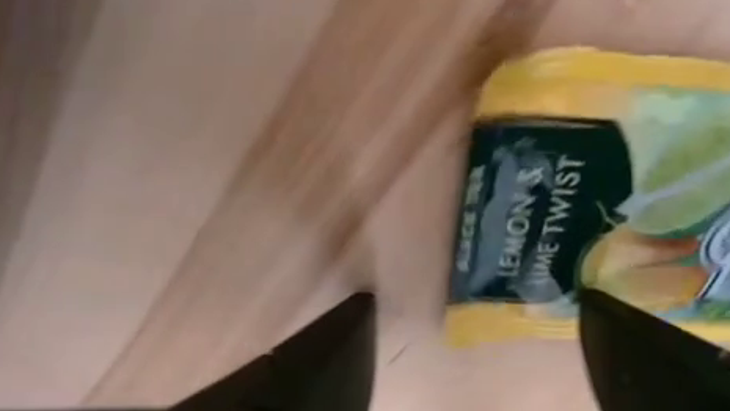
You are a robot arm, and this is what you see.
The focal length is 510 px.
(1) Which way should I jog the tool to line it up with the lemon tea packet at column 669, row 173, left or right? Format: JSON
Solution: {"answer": "right"}
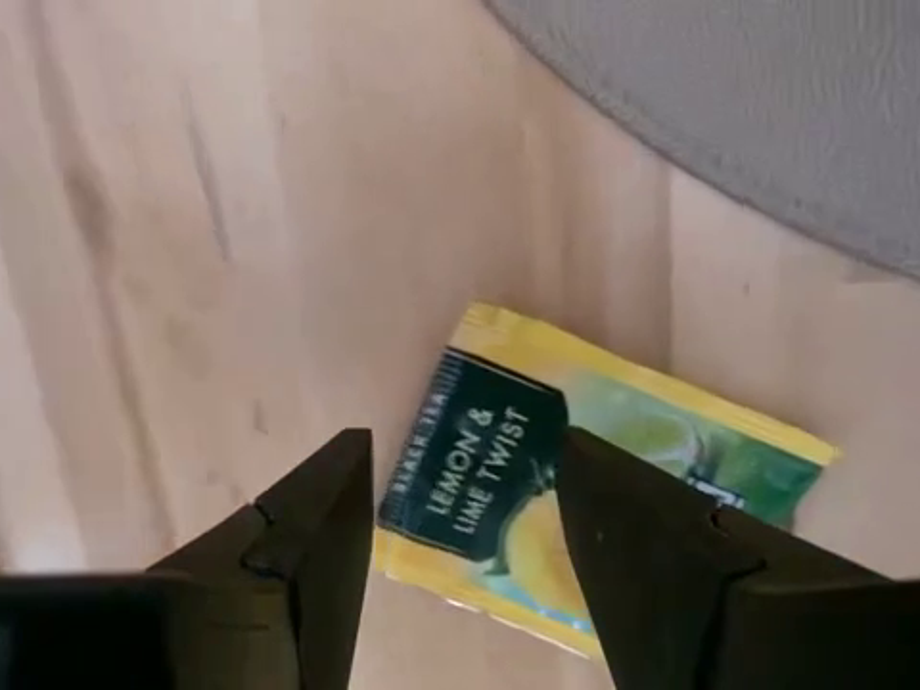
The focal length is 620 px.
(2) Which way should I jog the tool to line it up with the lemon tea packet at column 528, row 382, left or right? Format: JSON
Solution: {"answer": "right"}
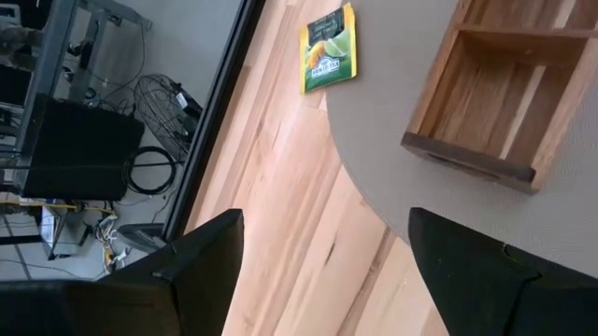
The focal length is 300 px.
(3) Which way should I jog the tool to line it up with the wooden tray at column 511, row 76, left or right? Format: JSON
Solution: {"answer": "right"}
